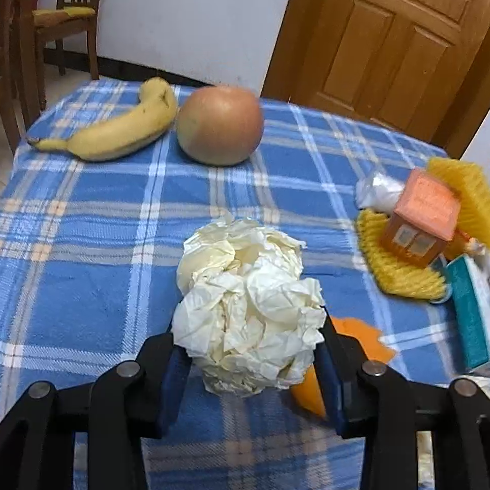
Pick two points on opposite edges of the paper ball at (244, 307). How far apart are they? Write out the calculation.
Real span ≈ 4.6 cm
Endpoints: (180, 300), (325, 316)
Span in the image = √((325 - 180)² + (316 - 300)²) = 146 px
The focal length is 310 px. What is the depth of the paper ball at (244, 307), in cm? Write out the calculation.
Distance = focal length × real span / span in the image = 310 × 4.6 / 146 = 9.8 cm
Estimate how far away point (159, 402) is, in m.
0.07
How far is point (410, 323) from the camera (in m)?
0.19
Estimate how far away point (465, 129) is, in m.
1.11
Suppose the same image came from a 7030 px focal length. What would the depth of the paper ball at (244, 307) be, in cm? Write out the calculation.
Distance = focal length × real span / span in the image = 7030 × 4.6 / 146 = 221.5 cm
